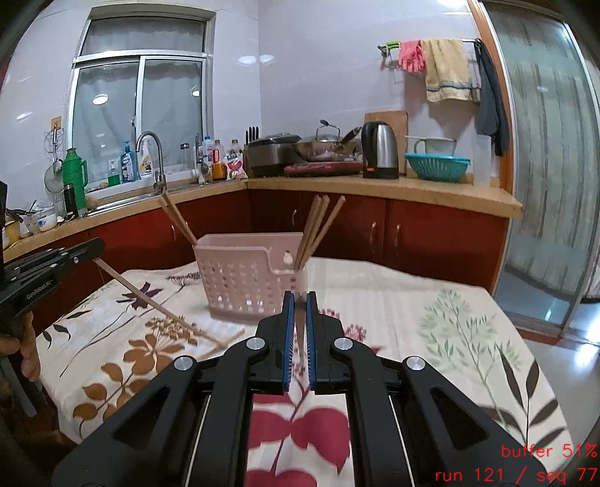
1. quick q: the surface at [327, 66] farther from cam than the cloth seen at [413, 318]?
yes
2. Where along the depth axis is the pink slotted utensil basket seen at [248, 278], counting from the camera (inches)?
13.9 inches
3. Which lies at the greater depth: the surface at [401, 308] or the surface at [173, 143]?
the surface at [173, 143]
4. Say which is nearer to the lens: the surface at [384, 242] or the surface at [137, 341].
the surface at [137, 341]
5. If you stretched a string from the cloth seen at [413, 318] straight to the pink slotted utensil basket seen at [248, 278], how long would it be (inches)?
11.6 inches
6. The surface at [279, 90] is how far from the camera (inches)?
59.5 inches
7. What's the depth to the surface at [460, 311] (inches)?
13.9 inches
